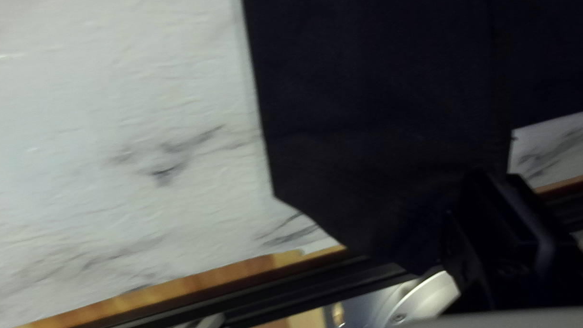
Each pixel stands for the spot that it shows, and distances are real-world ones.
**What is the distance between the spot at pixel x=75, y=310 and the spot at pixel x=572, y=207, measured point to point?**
Approx. 28.9 centimeters.

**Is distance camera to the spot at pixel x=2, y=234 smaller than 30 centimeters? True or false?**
True.

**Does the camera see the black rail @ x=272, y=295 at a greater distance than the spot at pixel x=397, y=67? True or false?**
True.

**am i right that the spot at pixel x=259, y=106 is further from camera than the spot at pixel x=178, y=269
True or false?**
False.

